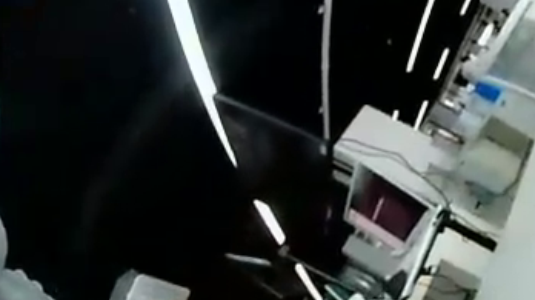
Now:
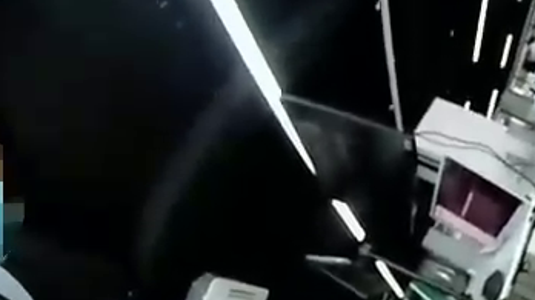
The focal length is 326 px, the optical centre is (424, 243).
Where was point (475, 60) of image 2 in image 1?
[409, 70]
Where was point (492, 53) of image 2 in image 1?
[427, 64]
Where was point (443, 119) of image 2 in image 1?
[370, 127]
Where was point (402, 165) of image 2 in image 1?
[318, 168]
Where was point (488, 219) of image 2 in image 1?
[397, 223]
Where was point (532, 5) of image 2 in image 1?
[474, 20]
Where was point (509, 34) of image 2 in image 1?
[446, 48]
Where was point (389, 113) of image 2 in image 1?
[318, 117]
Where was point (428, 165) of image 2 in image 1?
[342, 169]
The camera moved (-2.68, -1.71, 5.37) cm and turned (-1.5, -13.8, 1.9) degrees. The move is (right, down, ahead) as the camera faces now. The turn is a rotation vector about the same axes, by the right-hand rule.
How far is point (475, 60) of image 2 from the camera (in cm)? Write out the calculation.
Match in image 1: (409, 70)
Lens distortion: too large to triangulate
Depth by eye: about 493.8 cm
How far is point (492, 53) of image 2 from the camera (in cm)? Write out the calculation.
Match in image 1: (427, 64)
Lens distortion: too large to triangulate
Depth by eye: about 518.3 cm
